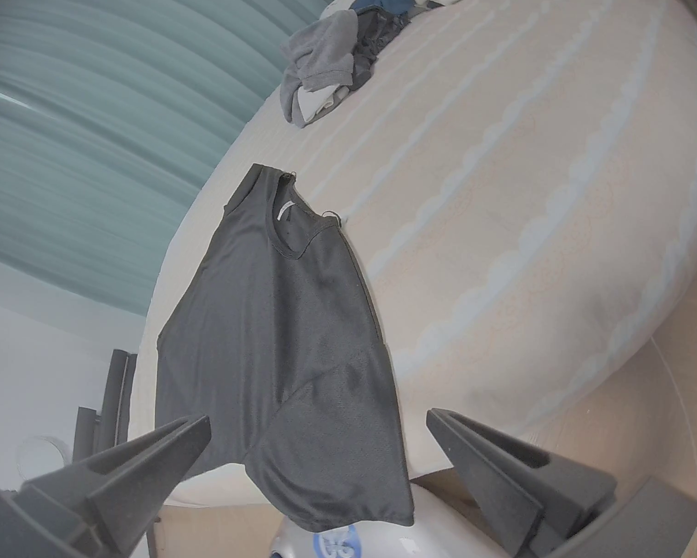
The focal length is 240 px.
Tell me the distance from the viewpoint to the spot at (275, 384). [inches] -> Maybe 7.5 inches.
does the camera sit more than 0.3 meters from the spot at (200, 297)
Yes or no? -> yes
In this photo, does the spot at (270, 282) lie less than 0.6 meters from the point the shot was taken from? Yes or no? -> yes
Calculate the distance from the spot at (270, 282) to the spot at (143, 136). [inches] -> I'd say 67.5 inches.
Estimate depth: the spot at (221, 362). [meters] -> Approximately 0.281 meters.
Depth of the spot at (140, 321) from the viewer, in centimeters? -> I'd say 191.8 centimeters.
